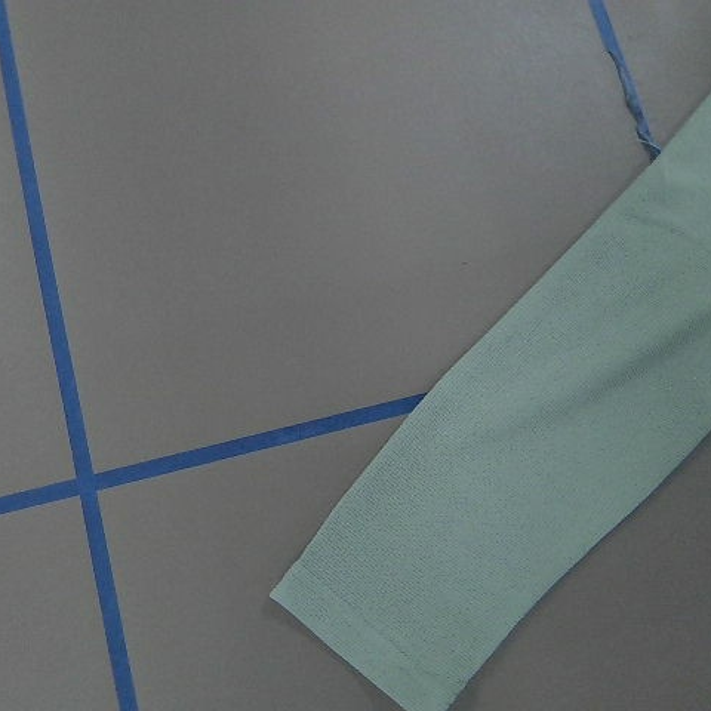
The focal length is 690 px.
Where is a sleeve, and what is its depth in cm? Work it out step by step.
Location: (556, 425)
Opposite edges: (523, 297), (690, 450)
Apparent size = sqrt((690 - 523)^2 + (450 - 297)^2) = 226 px
True size: about 13.9 cm
Depth = focal length * true size / apparent size = 690 * 13.9 / 226 = 42.4 cm
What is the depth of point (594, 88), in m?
0.467
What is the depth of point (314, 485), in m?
0.415
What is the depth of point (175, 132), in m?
0.449
